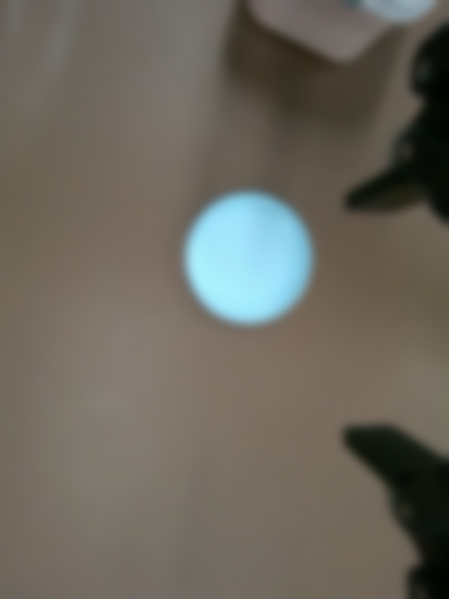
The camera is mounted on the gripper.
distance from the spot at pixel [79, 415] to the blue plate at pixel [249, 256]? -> ~0.332m
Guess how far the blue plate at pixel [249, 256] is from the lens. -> ~0.535m
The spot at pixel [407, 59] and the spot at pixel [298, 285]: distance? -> ~0.399m
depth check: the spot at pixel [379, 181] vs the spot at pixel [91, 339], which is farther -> The spot at pixel [91, 339]
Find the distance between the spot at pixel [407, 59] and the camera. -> ~0.566m
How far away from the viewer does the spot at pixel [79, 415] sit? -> ~0.512m
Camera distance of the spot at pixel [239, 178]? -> ~0.530m
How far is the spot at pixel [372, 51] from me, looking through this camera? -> ~0.554m
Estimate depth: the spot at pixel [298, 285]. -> ~0.546m
